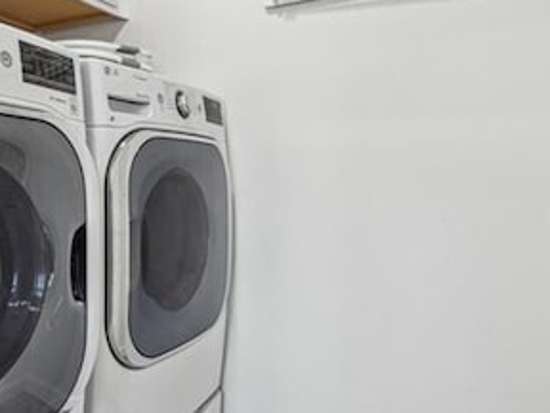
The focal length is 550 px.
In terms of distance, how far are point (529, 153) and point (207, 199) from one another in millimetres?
823

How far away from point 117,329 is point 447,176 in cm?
99

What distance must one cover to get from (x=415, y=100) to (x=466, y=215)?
0.34 metres

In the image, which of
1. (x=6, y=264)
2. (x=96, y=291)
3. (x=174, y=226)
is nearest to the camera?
(x=6, y=264)

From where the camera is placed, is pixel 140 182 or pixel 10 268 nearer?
pixel 10 268

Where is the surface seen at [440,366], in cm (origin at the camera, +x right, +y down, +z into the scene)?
(43, 43, 164)

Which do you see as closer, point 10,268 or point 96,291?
point 10,268

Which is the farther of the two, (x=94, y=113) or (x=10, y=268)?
(x=94, y=113)

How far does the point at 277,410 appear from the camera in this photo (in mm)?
1809

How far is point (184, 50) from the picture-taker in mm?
1914

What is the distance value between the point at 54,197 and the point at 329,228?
0.98m

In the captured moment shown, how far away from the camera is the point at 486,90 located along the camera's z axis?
1601 millimetres

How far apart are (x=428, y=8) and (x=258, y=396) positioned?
49.8 inches

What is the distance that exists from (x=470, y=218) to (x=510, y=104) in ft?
1.01

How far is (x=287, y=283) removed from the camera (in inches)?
70.8

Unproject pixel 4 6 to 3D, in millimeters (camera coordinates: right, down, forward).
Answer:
(-953, -713, 1786)

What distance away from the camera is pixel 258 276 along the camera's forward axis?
1828mm

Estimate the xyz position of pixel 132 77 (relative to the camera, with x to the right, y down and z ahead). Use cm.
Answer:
(-33, -30, 122)

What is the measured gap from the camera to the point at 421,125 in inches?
65.3

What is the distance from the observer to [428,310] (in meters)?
1.65

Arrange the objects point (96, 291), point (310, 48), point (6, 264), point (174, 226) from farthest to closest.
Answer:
point (310, 48)
point (174, 226)
point (96, 291)
point (6, 264)

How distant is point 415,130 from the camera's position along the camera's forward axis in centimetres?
166

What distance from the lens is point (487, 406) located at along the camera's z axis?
5.26 ft
